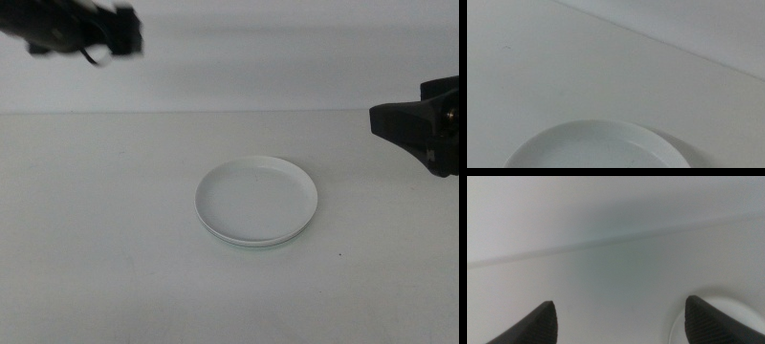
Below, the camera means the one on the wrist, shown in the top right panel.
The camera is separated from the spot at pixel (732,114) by 21 inches.
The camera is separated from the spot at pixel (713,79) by 23 inches.
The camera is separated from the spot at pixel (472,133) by 20 inches.
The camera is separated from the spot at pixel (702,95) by 22 inches.
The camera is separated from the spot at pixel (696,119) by 21 inches.
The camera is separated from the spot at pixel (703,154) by 20 inches.
